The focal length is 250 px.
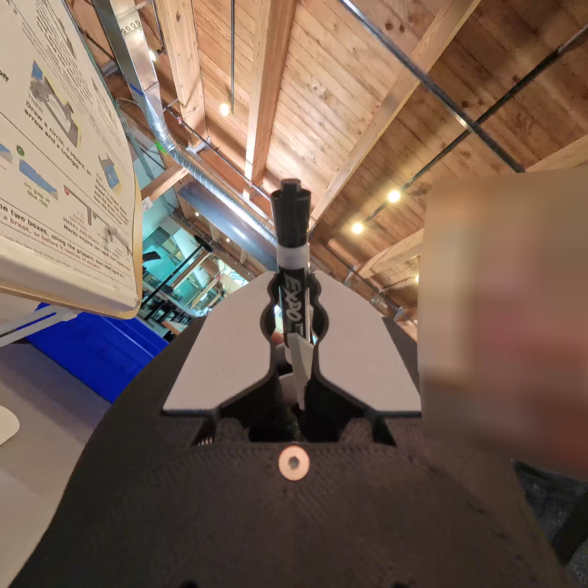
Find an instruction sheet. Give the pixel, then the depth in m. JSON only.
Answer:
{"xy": [63, 178], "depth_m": 0.216}

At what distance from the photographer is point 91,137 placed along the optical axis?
26.4 cm

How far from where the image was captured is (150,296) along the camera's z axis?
3.810 meters

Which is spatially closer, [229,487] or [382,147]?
[229,487]

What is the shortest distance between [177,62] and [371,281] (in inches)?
160.59

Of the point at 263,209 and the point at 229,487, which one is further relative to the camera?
the point at 263,209

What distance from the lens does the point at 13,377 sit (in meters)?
0.329

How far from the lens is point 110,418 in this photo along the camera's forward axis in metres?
0.061

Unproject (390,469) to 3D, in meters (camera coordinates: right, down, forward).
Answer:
(0.019, 0.034, 0.048)

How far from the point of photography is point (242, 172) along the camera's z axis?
4144mm

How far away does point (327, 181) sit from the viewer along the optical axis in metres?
3.378

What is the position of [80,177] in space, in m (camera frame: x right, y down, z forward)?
(-0.208, -0.113, 0.240)

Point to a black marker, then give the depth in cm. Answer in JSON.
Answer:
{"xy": [291, 254], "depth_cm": 12.3}

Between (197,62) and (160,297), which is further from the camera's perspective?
(160,297)

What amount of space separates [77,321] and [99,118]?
0.335 metres

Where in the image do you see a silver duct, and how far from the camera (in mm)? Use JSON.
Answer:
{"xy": [204, 179], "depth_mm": 4140}

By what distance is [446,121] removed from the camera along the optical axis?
6.894 ft

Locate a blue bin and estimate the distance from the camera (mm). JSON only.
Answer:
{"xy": [95, 346], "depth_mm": 438}

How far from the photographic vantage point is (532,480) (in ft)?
0.833

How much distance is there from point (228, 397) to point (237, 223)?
4.927 m

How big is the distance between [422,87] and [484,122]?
575 millimetres
